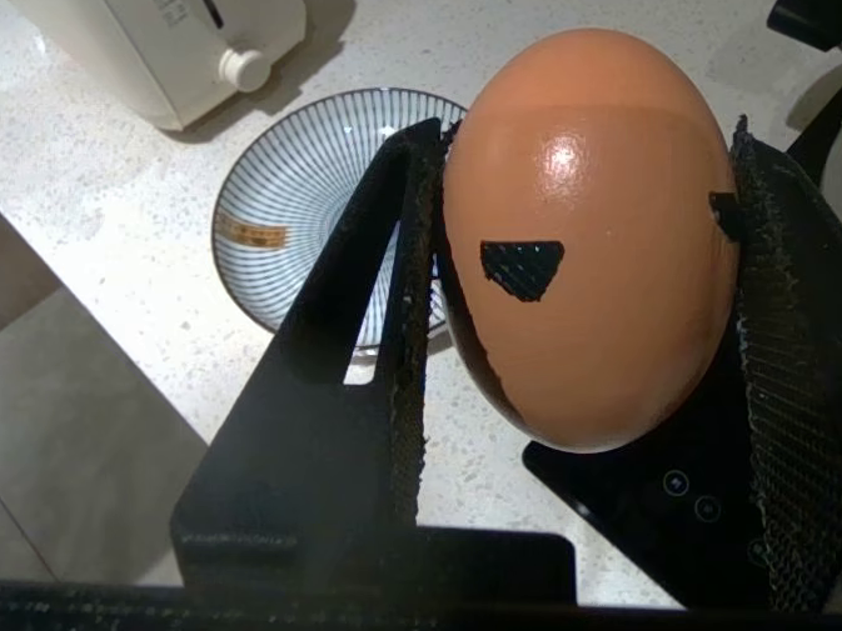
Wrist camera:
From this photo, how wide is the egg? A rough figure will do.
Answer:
4cm.
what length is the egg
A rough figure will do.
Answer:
6cm.
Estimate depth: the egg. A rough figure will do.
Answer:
9cm.
